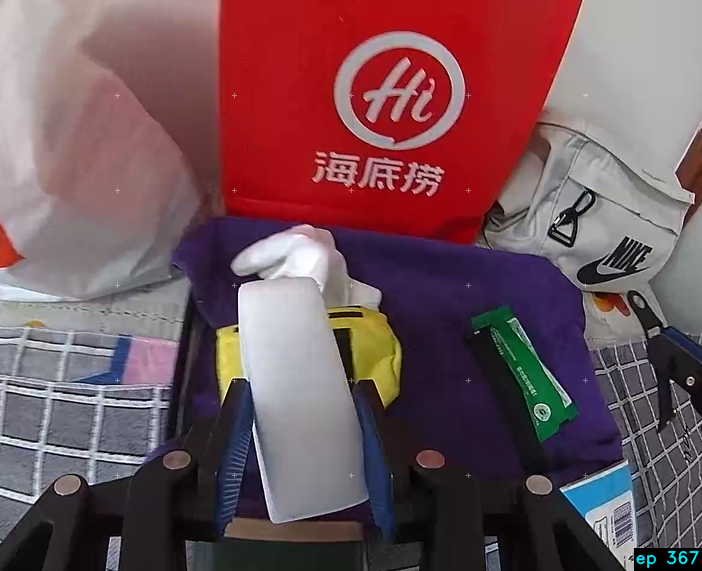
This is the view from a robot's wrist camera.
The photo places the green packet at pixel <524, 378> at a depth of 10.9 inches.
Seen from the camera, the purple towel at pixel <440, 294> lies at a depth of 12.4 inches.
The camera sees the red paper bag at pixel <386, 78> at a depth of 7.8 inches.
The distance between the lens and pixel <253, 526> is 5.2 inches.
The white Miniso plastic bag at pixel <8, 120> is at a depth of 3.7 inches.
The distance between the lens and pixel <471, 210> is 11.8 inches.
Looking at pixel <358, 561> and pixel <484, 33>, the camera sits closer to pixel <358, 561>.
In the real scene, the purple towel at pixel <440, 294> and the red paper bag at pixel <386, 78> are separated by 7.3 inches, point to point.
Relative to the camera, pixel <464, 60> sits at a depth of 7.6 inches.
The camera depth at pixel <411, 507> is 2.6 inches.
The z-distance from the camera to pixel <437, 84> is 8.1 inches.
